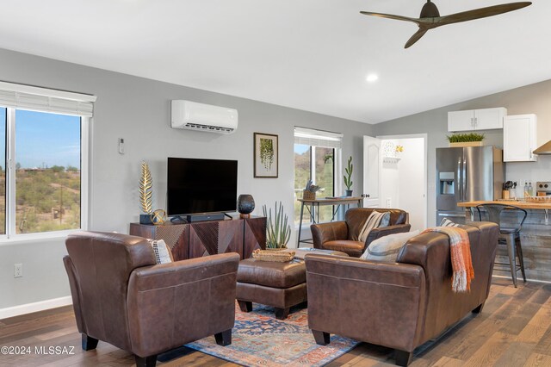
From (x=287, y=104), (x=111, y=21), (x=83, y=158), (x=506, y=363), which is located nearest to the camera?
(x=506, y=363)

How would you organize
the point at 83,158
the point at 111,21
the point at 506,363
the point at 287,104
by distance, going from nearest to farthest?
the point at 506,363
the point at 111,21
the point at 83,158
the point at 287,104

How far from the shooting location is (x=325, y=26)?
435 cm

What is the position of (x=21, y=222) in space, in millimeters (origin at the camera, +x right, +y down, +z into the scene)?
(-2333, 359, 4227)

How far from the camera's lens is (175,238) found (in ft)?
15.5

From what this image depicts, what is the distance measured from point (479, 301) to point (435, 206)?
4.32m

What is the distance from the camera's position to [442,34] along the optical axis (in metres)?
4.91

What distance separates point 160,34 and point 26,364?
9.16ft

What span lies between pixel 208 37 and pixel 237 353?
280cm

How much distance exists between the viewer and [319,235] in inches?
220

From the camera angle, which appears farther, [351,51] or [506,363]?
[351,51]

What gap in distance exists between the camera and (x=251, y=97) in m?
6.26

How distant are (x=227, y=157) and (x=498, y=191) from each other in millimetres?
4451

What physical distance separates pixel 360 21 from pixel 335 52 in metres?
0.74

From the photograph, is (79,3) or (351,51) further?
(351,51)

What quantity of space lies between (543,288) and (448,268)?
2687 millimetres

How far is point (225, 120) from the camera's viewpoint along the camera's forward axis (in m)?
5.54

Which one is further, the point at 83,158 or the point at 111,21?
the point at 83,158

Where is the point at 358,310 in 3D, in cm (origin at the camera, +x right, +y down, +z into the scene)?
(55, 84, 306)

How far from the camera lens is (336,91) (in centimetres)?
655

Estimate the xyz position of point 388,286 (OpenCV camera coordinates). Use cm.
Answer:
(72, 65, 292)

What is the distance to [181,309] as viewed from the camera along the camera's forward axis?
9.41 feet

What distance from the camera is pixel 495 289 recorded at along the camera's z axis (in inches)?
197
